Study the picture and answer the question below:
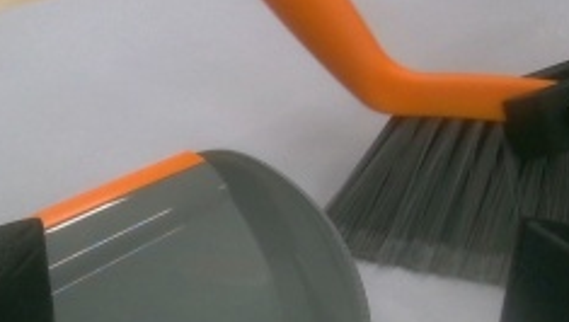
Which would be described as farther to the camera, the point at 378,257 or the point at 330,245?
the point at 378,257

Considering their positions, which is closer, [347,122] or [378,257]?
[378,257]

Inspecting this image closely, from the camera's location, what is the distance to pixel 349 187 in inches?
9.11

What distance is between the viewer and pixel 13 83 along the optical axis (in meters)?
0.285

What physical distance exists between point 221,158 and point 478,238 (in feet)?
0.370

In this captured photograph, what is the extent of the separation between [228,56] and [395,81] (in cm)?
15.4

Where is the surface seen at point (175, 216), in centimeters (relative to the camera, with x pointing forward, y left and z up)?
(21.6, 4.6, -2.3)

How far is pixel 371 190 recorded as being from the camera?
0.739 feet

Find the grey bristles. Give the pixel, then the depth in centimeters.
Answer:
(490, 202), 22.0 centimeters

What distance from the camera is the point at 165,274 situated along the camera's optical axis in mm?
194

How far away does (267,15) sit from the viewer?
1.274 feet

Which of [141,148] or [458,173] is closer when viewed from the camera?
[458,173]

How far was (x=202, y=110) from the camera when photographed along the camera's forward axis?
28.7 centimetres

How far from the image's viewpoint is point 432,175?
218 mm

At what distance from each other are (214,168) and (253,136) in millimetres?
44

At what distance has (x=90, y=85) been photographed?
292mm

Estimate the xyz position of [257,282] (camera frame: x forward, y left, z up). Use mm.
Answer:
(198, 10, -46)

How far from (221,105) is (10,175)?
11.7 centimetres
